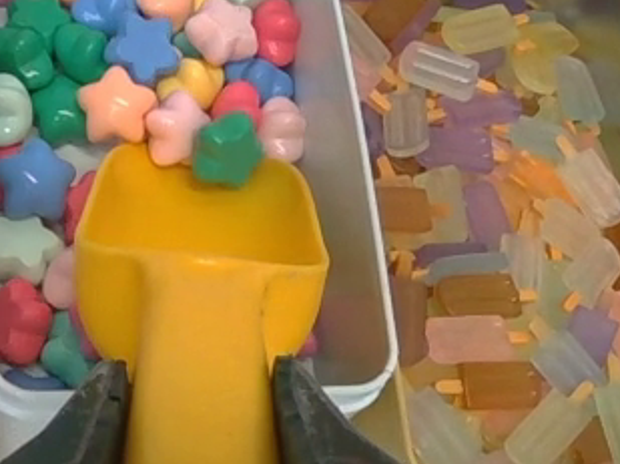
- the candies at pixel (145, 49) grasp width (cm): 2.0
